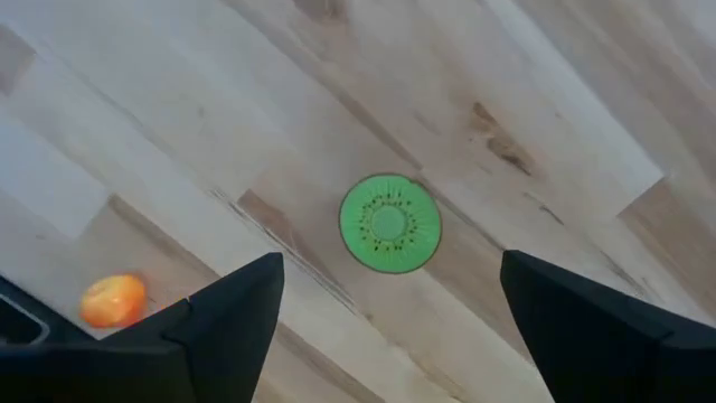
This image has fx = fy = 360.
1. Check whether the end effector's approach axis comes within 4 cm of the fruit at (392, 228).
yes
